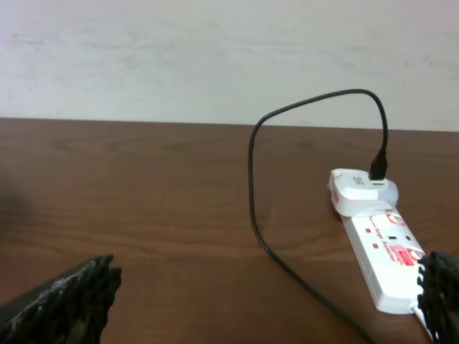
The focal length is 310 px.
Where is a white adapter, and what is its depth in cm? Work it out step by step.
Location: (388, 249)
Endpoints: (354, 170), (413, 311)
Size in the image = √((413 - 354)² + (311 - 170)²) = 153 px
Actual size ≈ 15.9 cm
Depth = focal length · actual size / size in the image = 310 · 15.9 / 153 = 32.2 cm
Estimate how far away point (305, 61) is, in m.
0.562
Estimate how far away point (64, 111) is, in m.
0.597
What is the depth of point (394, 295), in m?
0.259
